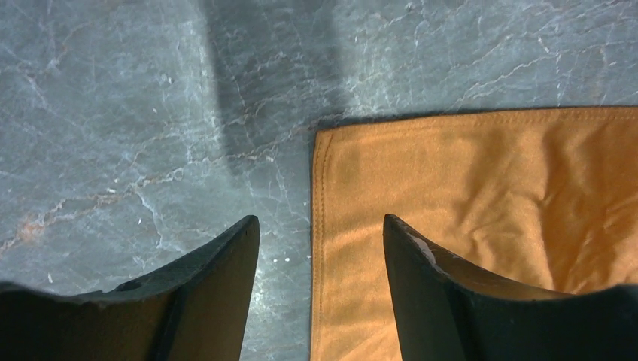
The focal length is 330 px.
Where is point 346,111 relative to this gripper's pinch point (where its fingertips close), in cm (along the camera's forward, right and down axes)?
(0.1, 1.2, -5.1)

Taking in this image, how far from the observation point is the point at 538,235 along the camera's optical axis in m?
0.217

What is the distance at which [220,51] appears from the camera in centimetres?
12.9

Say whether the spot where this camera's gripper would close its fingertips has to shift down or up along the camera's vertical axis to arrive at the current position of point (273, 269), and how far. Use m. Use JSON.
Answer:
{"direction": "down", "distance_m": 0.037}

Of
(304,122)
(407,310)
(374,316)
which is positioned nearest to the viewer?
(407,310)

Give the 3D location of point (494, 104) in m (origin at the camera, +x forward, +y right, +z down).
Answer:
(0.158, 0.084, -0.038)

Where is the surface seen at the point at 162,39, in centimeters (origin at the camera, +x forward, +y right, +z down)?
(12.4, -6.2, -5.5)

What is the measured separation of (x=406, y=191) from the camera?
0.182 metres

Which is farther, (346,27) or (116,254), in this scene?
(116,254)

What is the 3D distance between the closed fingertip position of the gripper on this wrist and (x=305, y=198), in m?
0.030

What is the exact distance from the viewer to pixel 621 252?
0.789 feet

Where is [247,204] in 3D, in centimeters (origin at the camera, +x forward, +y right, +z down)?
(17.4, -4.1, 1.2)

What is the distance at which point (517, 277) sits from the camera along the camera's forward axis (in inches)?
9.50

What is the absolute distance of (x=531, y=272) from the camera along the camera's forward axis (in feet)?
0.786

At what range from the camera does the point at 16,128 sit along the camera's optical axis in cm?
13.7

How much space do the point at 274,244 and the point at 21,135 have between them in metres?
0.128

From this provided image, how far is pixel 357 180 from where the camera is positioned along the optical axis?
0.174 m

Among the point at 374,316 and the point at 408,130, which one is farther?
the point at 374,316

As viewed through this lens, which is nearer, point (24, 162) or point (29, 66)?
point (29, 66)

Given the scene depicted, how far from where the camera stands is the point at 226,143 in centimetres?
15.2

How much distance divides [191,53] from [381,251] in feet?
0.500

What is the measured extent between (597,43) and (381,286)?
18.0 centimetres

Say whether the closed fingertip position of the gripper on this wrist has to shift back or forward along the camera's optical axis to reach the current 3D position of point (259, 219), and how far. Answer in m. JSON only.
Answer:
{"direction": "forward", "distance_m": 0.031}

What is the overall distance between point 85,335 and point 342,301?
202 mm

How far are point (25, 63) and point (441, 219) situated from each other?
0.211 metres

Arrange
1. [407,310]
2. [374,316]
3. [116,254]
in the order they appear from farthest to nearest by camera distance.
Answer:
[374,316] > [116,254] > [407,310]
